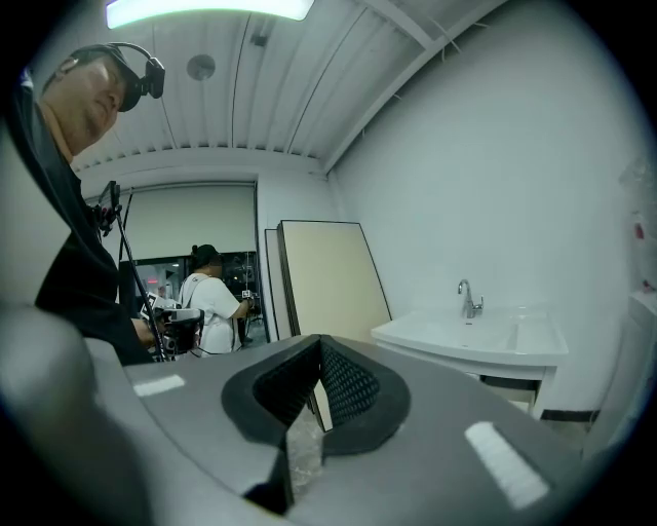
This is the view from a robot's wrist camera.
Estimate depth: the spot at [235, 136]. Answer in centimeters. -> 141 cm
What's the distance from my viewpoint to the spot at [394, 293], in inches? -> 56 in
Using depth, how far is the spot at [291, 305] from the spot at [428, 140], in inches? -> 70 in
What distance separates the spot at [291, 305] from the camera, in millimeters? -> 1255 mm
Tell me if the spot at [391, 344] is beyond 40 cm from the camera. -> yes
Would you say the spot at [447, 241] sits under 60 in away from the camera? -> yes
